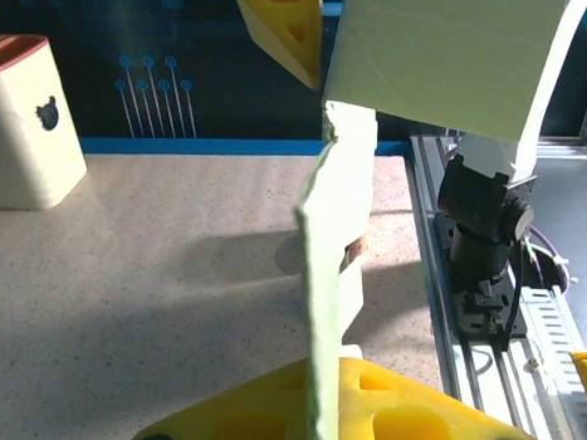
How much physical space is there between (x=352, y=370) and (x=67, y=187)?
2.385 ft

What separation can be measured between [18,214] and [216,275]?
320mm

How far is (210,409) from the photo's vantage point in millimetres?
72

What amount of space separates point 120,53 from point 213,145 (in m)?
0.201

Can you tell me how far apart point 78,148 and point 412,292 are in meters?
0.529

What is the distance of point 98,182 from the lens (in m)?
0.749

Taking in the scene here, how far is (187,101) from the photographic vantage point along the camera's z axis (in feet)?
2.692

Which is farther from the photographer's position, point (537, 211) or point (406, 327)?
point (537, 211)

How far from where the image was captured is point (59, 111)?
69.2 cm

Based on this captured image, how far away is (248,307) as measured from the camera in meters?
0.540

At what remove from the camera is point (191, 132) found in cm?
85.8

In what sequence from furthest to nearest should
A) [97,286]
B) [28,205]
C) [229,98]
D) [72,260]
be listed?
1. [229,98]
2. [28,205]
3. [72,260]
4. [97,286]

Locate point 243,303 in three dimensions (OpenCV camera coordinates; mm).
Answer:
(-54, 92, 545)

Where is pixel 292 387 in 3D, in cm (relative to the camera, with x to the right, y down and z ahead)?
(0.0, 2.7, 7.9)

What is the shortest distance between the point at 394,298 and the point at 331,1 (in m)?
0.439

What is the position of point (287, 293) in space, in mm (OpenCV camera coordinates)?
(-6, 82, 554)

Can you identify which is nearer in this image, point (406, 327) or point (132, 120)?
point (406, 327)

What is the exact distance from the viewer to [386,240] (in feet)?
2.008

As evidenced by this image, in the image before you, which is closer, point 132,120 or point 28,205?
point 28,205

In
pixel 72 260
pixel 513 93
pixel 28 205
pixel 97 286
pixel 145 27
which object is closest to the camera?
pixel 513 93

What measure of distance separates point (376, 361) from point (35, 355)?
1.114ft

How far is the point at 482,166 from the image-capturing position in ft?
1.482

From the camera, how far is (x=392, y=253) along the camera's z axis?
1.945 feet
